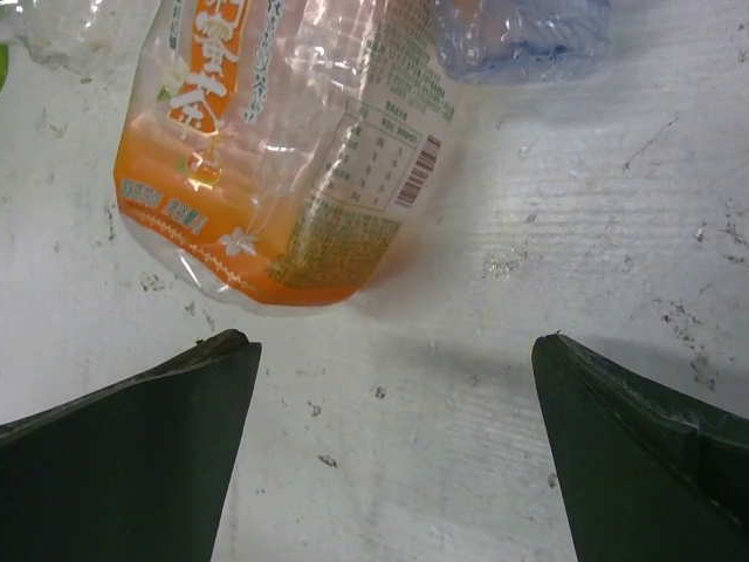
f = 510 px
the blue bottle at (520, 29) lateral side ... Right
